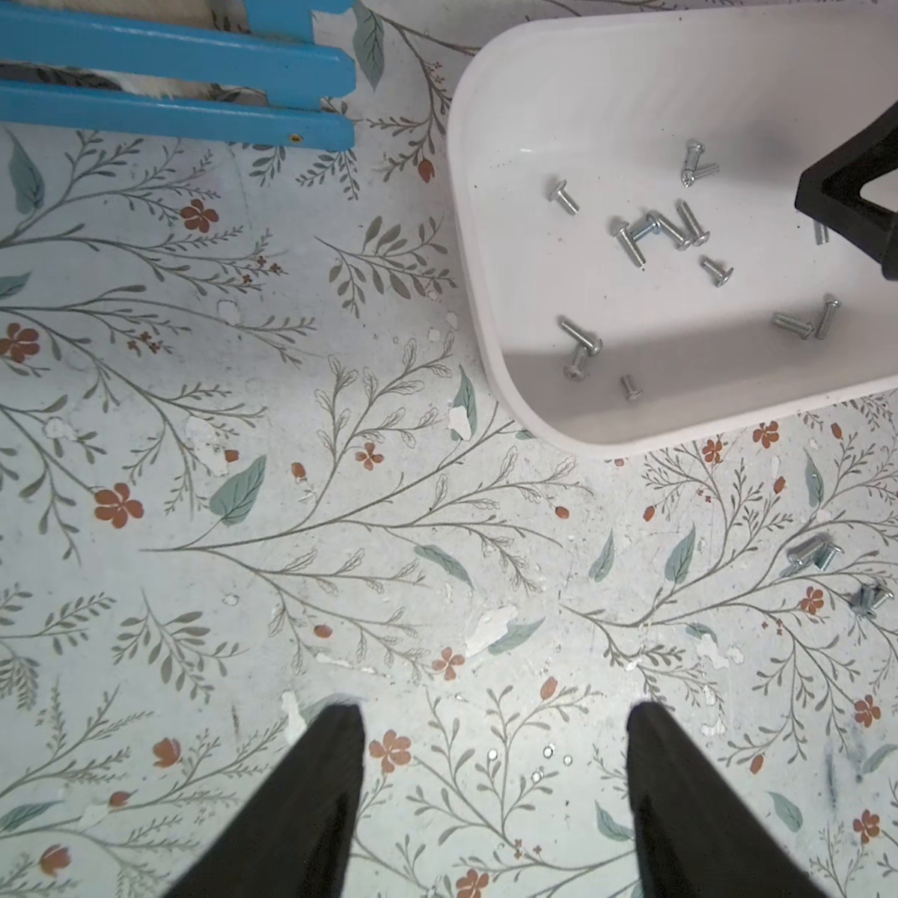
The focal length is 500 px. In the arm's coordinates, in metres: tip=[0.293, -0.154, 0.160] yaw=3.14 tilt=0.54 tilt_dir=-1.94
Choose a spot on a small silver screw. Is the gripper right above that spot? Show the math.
Small silver screw: pixel (829, 301)
Spot straight below the gripper: (440, 564)
Gap right in the image ≈ 0.228 m
Gap up in the image ≈ 0.135 m
Image right, in the arm's axes = (cos(yaw), sin(yaw)) = (cos(3.14), sin(3.14)) = (-1.000, 0.002)
Image up, in the arm's axes = (-sin(yaw), cos(yaw)) = (-0.002, -1.000)
Move = gap right × image right + gap up × image up = 0.228 × (-1.000, 0.002) + 0.135 × (-0.002, -1.000) = (-0.228, -0.135) m
Goal = tip + move = (0.293, -0.154) + (-0.228, -0.135) = (0.065, -0.289) m
Length of the move = √((-0.228)² + (-0.135)²) = 0.265 m
Lined up (within 0.02 m)? 0.265 ≥ 0.02, so no
